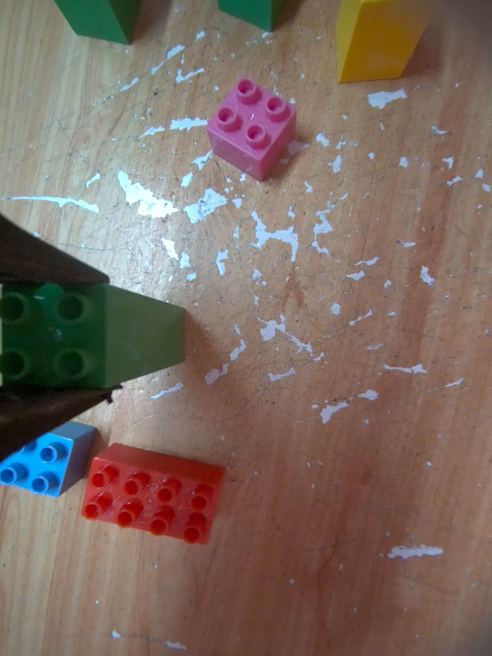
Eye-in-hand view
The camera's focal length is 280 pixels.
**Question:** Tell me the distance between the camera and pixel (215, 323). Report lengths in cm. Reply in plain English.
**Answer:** From where the picture was taken, pixel (215, 323) is about 15.3 cm away.

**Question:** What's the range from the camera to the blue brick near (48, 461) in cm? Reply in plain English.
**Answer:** The distance between the lens and the blue brick near (48, 461) is 13.6 cm.

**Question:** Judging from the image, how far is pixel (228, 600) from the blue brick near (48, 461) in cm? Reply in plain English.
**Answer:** The real-world distance between pixel (228, 600) and the blue brick near (48, 461) is approximately 12.0 cm.

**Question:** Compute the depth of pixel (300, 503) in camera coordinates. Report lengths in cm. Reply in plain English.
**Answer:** Pixel (300, 503) is at a depth of 14.7 cm.

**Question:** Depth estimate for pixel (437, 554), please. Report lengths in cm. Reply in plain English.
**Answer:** The image puts pixel (437, 554) at a depth of 14.2 cm.

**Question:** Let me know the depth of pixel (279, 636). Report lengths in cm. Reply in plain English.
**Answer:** The distance from the camera to pixel (279, 636) is 14.6 cm.

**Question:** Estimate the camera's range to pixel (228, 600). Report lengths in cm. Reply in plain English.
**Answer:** The image puts pixel (228, 600) at a depth of 14.9 cm.

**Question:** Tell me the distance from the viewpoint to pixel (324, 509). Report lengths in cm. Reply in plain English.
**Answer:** Pixel (324, 509) appears at a camera distance of 14.6 cm.

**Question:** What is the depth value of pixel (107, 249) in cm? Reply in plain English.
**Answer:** In this image, the depth of pixel (107, 249) is roughly 15.8 cm.

